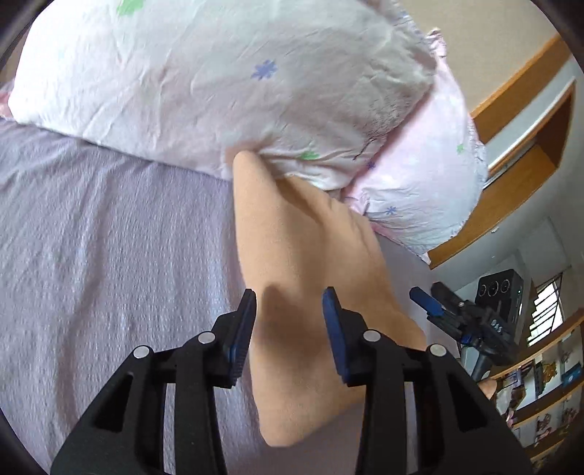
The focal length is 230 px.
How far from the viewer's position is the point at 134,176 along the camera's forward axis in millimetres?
169

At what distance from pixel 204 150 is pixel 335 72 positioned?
14.7 cm

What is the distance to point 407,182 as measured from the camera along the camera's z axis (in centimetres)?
35.7

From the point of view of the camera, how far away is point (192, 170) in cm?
21.4

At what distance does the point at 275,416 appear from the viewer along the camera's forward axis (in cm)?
10.7

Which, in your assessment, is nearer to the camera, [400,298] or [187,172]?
[187,172]

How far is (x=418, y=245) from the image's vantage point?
0.559m

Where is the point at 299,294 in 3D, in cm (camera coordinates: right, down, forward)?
(0.5, 3.5, 14.2)

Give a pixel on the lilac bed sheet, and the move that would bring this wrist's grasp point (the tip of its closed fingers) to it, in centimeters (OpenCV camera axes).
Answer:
(110, 256), offset (-12.9, -2.2, -0.7)

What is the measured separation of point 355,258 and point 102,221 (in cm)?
25.1

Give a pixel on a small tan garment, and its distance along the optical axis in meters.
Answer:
[303, 278], 0.154 meters

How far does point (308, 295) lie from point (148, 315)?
111 mm

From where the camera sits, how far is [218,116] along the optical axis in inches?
6.59

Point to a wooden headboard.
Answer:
(500, 119)

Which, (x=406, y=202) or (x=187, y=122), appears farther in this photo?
(x=406, y=202)

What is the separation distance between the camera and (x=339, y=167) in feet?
0.975

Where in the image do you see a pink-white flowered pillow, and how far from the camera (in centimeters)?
[226,84], 14.7 centimeters

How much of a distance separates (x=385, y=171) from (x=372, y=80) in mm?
195

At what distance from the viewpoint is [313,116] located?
206 mm

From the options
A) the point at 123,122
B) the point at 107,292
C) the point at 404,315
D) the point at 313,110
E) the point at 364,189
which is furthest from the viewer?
the point at 364,189

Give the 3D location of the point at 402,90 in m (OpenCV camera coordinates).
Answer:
(0.145, -0.192, 0.221)
